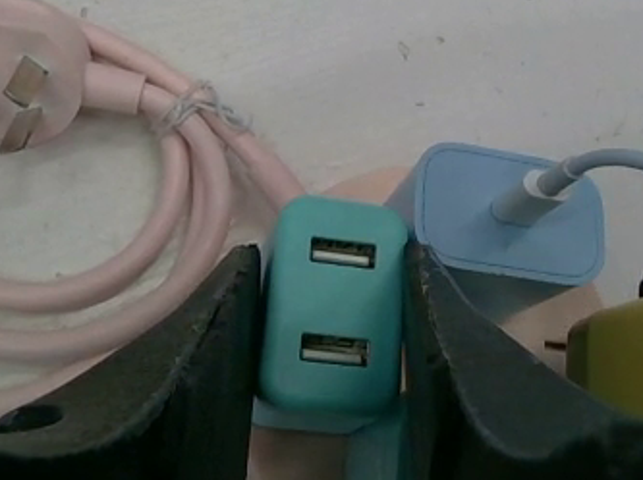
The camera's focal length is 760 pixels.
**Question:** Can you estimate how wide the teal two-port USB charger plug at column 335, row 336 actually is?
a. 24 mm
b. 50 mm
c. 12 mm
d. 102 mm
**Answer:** a

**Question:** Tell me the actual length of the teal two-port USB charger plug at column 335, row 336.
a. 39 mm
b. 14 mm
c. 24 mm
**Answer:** a

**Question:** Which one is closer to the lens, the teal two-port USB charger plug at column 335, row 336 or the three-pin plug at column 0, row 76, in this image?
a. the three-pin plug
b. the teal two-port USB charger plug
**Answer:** b

